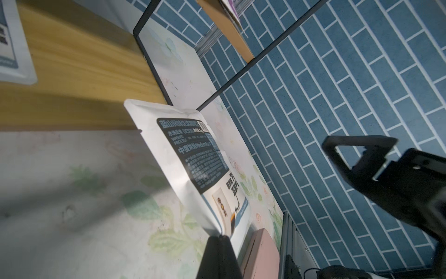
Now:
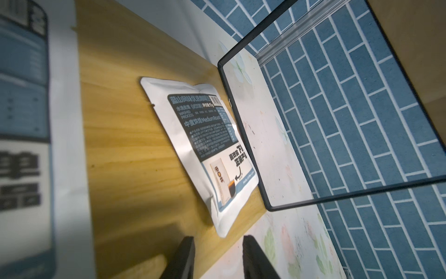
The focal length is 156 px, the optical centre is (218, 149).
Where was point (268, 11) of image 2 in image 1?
[192, 8]
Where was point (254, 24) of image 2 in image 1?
[182, 18]
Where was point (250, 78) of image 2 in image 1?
[181, 57]
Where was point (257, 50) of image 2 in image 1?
[194, 42]
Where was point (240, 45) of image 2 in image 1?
[148, 18]
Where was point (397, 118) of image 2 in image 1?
[295, 82]
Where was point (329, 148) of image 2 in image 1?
[259, 115]
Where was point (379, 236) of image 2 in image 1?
[302, 176]
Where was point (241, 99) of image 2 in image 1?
[164, 66]
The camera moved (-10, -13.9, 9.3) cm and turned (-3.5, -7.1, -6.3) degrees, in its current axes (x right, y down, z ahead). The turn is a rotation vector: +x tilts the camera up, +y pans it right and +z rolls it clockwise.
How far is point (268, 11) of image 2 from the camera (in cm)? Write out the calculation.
Same point in image 1: (192, 8)
Lens distortion: small, but non-square pixels can throw off triangulation
Depth by eye ≈ 39.6 cm
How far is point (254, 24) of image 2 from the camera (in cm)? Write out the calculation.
Same point in image 1: (182, 18)
Lens distortion: small, but non-square pixels can throw off triangulation
Depth by eye ≈ 41.2 cm
